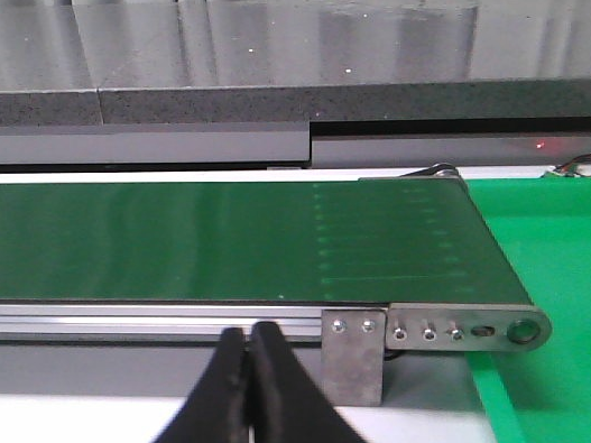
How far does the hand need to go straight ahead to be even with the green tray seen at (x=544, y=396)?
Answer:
Estimated 163 millimetres.
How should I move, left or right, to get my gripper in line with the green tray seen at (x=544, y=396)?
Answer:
My answer: right.
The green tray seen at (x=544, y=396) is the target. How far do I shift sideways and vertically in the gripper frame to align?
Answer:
You'd move 165 millimetres to the right and 136 millimetres down.
